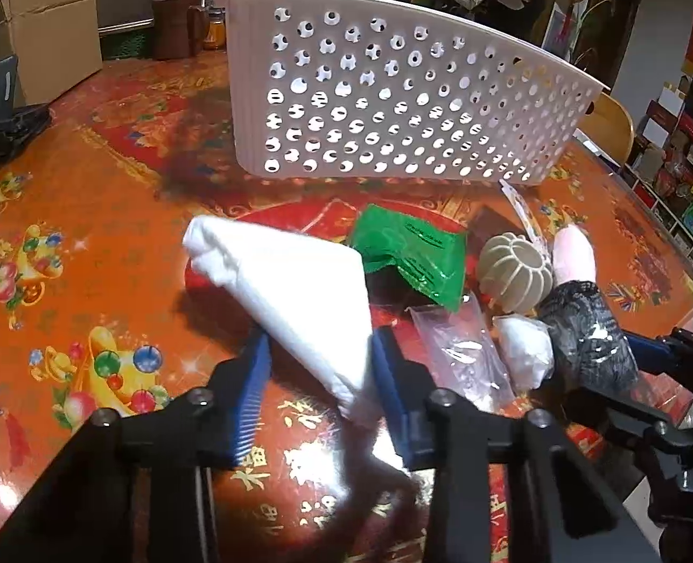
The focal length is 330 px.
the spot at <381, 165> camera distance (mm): 207
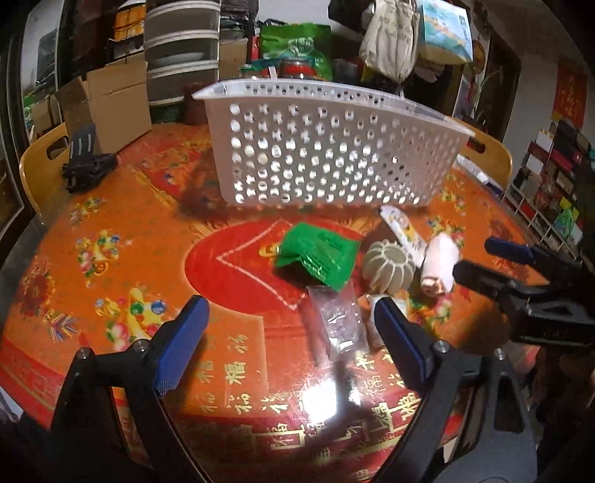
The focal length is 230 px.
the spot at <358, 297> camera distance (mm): 172
